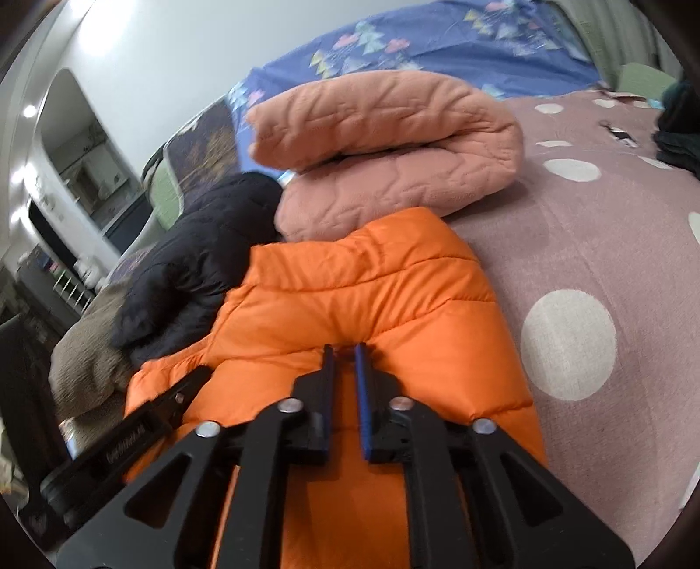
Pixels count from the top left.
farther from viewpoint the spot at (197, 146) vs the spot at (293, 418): the spot at (197, 146)
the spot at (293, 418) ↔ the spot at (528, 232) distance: 206 mm
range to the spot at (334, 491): 71 mm
